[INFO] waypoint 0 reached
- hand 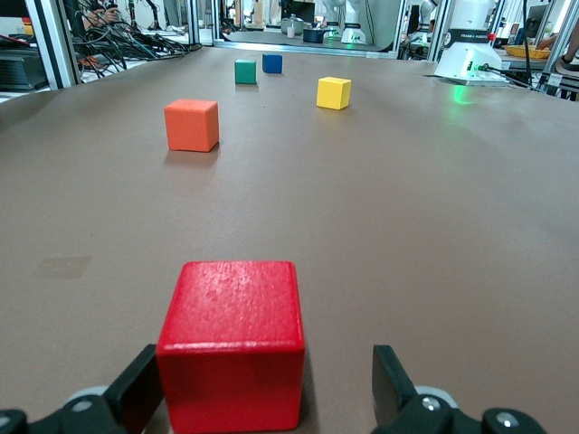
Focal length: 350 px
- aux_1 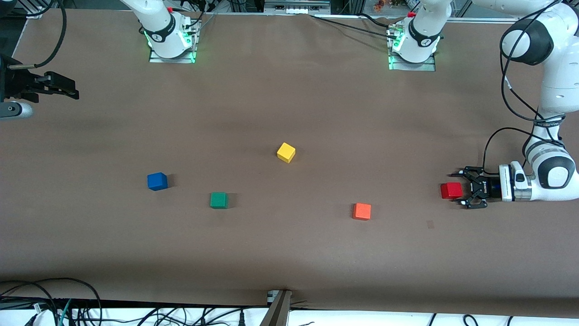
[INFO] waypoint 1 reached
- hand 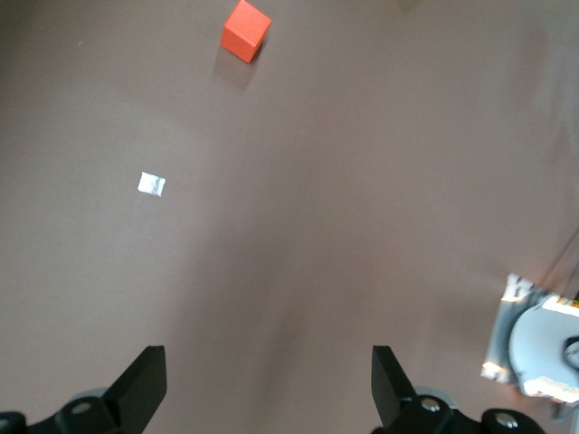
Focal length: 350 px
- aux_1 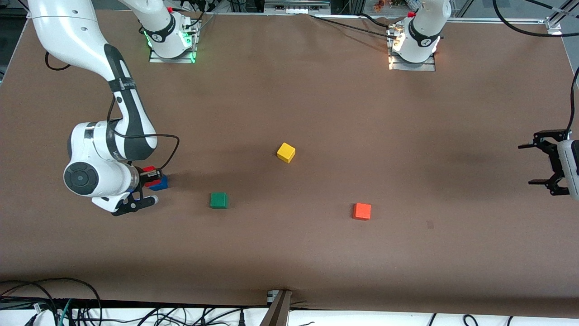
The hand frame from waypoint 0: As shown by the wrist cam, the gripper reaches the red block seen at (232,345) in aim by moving up.
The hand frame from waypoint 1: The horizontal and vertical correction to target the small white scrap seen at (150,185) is 18 cm to the left and 8 cm up.
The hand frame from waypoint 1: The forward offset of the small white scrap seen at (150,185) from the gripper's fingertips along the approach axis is 31 cm.
